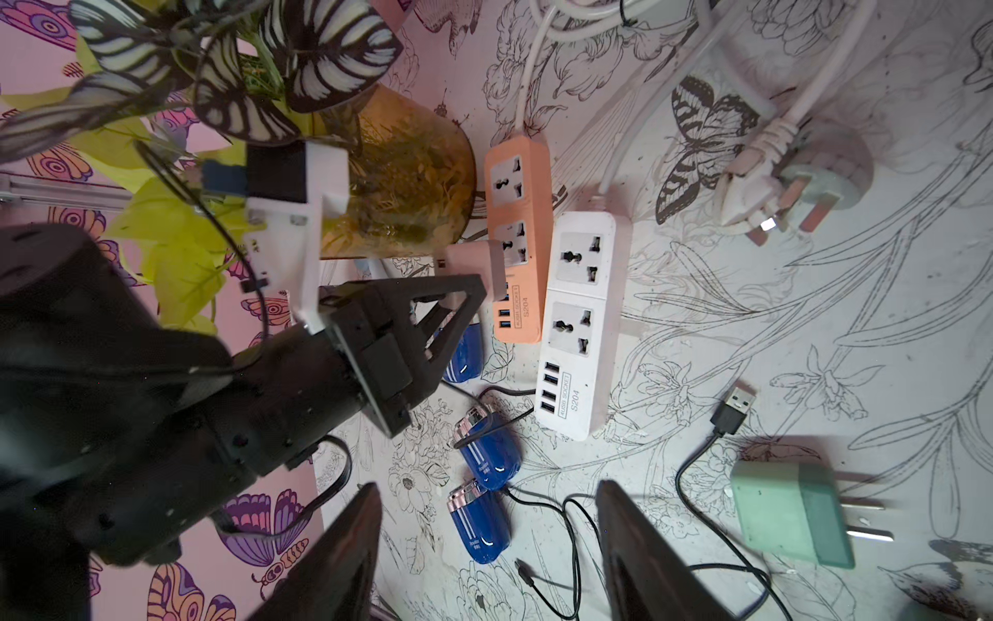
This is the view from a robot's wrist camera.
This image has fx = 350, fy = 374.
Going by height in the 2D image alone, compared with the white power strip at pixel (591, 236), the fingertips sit lower.
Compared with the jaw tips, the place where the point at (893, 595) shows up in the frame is lower.
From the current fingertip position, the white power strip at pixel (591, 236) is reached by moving 72 millimeters to the right, 17 millimeters up and 180 millimeters forward.
